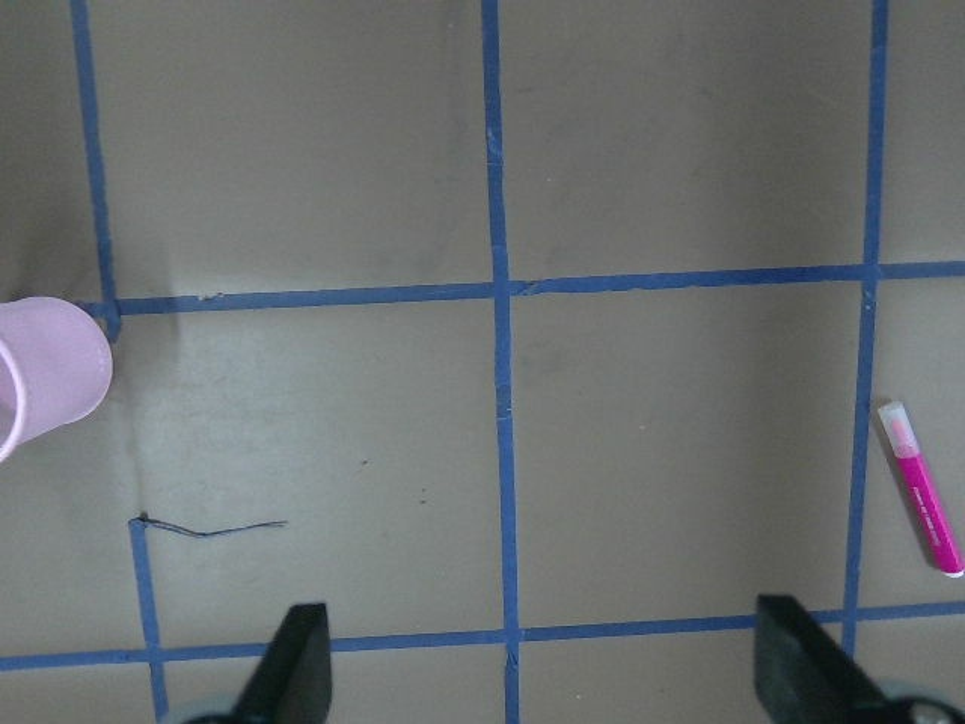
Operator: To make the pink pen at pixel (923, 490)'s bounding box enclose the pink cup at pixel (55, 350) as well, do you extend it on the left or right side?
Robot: left
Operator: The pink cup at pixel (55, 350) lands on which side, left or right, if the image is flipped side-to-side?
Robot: right
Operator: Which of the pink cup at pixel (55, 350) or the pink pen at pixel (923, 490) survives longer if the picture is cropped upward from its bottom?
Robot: the pink cup
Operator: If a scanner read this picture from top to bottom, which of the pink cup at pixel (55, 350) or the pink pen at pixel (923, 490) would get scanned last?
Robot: the pink pen
